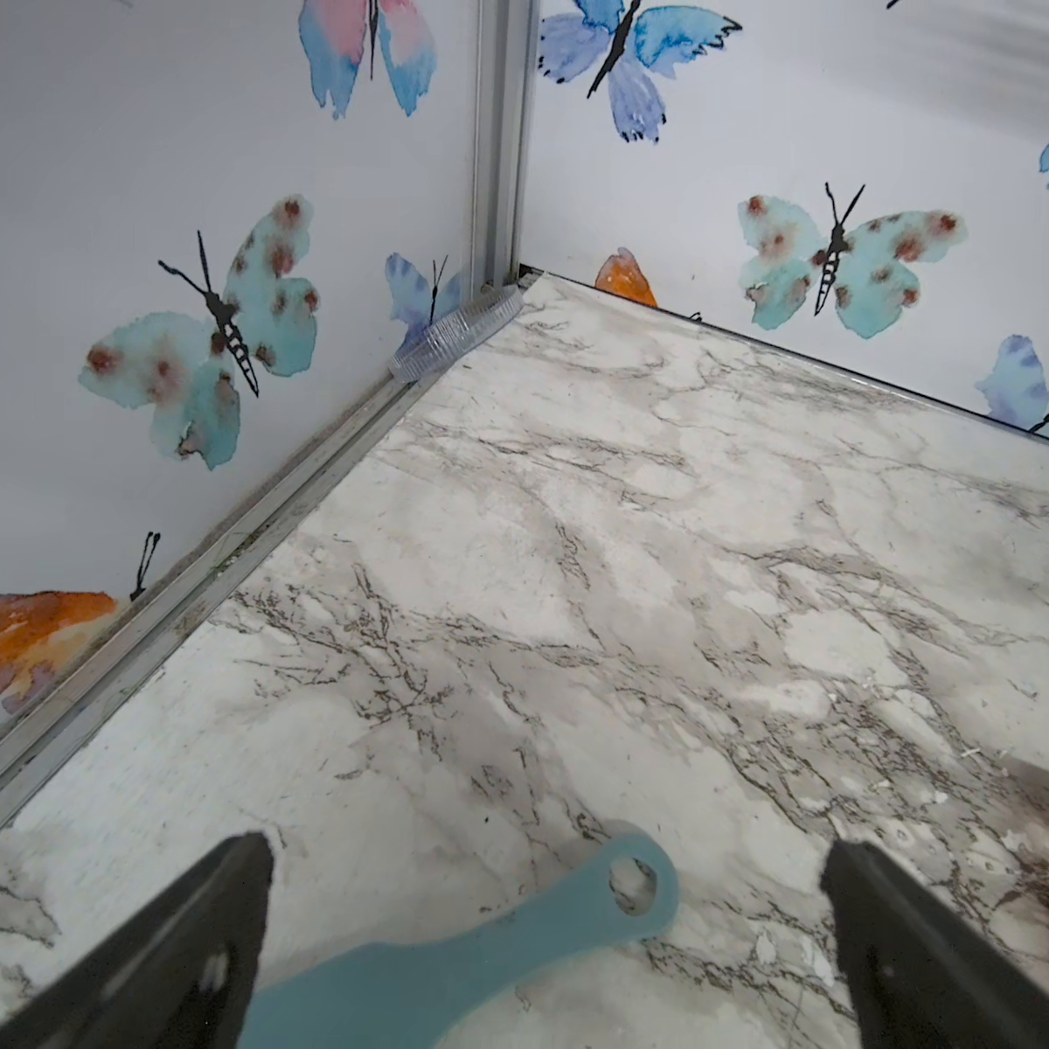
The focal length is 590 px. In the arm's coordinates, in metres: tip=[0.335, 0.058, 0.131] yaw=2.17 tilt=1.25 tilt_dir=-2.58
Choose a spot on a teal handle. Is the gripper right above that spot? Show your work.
Teal handle: at (427, 980)
Where the gripper would land: (495, 1007)
Gap right in the picture: about -0.022 m
Gap up in the picture: about 0.005 m
Picture right, in the arm's axes = (cos(yaw), sin(yaw)) = (cos(2.17), sin(2.17)) = (-0.564, 0.826)
Picture up, in the arm's axes = (-sin(yaw), cos(yaw)) = (-0.826, -0.564)
Move = gap right * picture right + gap up * picture up = -0.022 * (-0.564, 0.826) + 0.005 * (-0.826, -0.564) = (0.008, -0.021) m
New position = tip + move = (0.335, 0.058) + (0.008, -0.021) = (0.343, 0.037) m
Distance to move = sqrt(0.008^2 + (-0.021)^2) = 0.022 m
Lined up (within 0.02 m)? 0.022 >= 0.02, so no
